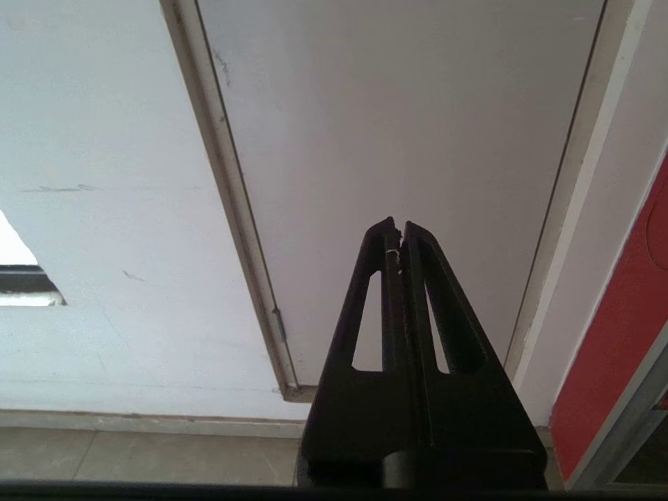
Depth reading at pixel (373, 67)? Pixel (373, 67) is at a depth of 61.7 cm.
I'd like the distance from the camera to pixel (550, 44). Pixel (550, 44) sits 57.1 cm from the camera.
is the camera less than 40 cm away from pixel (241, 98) no
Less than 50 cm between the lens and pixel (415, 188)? no
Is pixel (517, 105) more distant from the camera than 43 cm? yes
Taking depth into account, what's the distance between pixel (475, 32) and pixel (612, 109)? The 3D distance between pixel (475, 32) and pixel (612, 109) comes to 21.4 cm.
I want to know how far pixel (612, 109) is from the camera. Pixel (612, 109) appears at a camera distance of 59.0 cm.
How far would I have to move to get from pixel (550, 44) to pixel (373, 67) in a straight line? distance from pixel (550, 44) to pixel (373, 67) is roughly 23.1 cm
